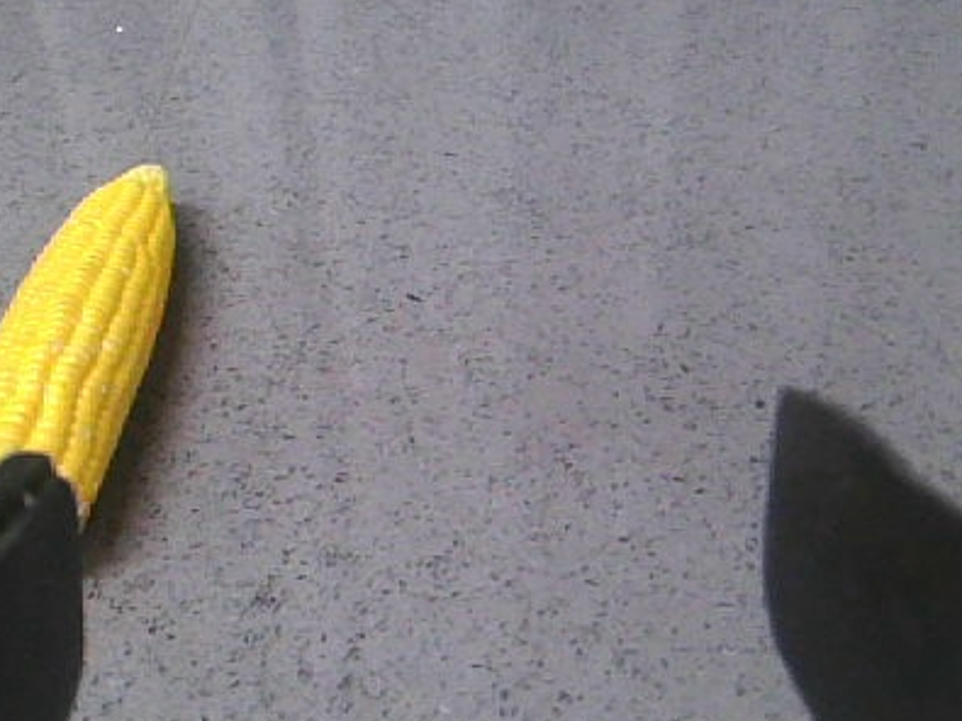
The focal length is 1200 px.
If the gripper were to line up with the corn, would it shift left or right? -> left
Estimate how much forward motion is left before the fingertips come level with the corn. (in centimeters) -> approx. 20.3 cm
